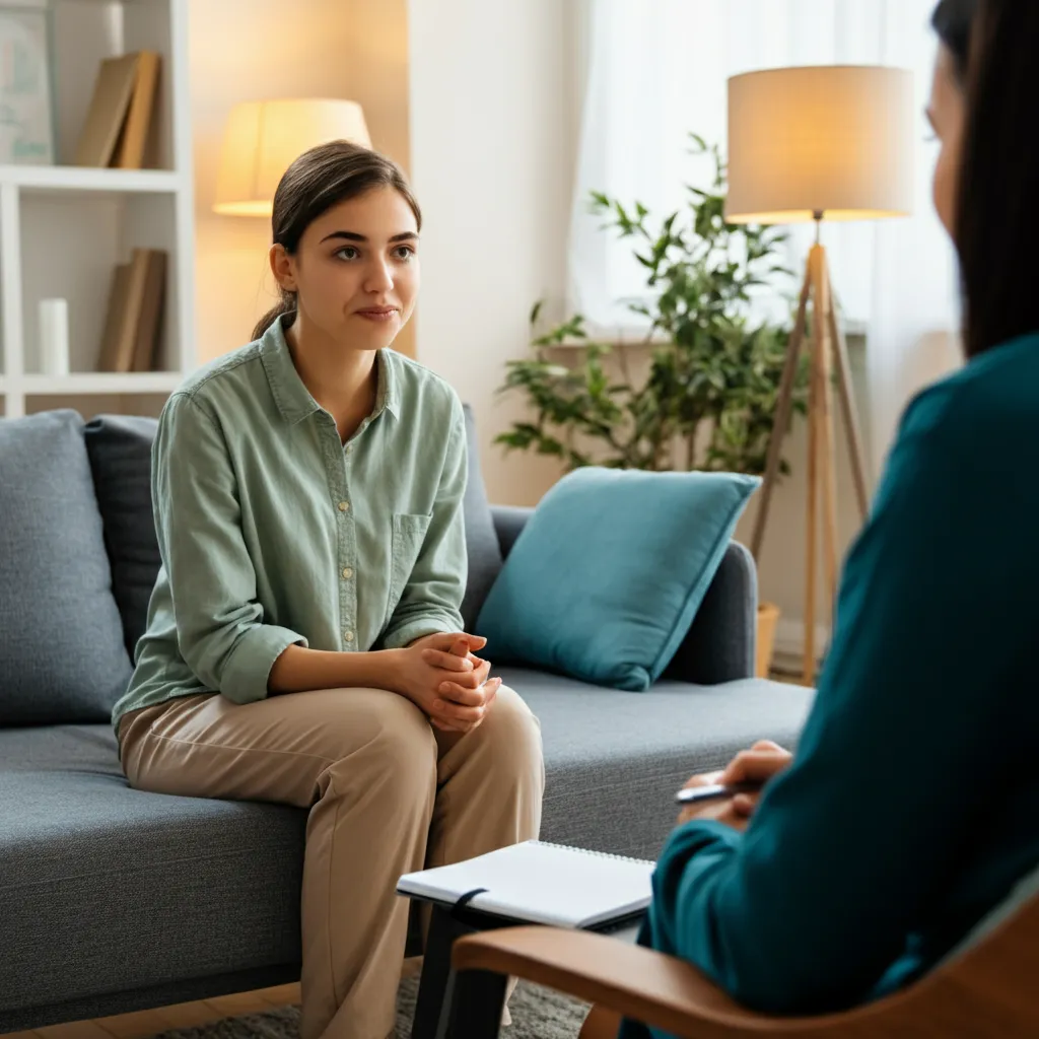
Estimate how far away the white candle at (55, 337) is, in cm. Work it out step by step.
Opposite edges: (53, 298), (54, 376)
Actual size ≈ 19.5 cm
Size in the image = sqrt((54 - 53)^2 + (376 - 298)^2) = 78 px
Focal length ≈ 1600 px
Depth = focal length * actual size / size in the image = 1600 * 19.5 / 78 = 400.0 cm
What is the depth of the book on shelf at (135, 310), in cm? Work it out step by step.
Opposite edges: (143, 248), (126, 372)
Actual size ≈ 32.3 cm
Size in the image = sqrt((143 - 126)^2 + (372 - 248)^2) = 125 px
Depth = focal length * actual size / size in the image = 1600 * 32.3 / 125 = 413.4 cm
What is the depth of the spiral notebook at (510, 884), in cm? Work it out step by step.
Opposite edges: (406, 874), (640, 913)
Actual size ≈ 18.4 cm
Size in the image = sqrt((640 - 406)^2 + (913 - 874)^2) = 237 px
Depth = focal length * actual size / size in the image = 1600 * 18.4 / 237 = 124.2 cm
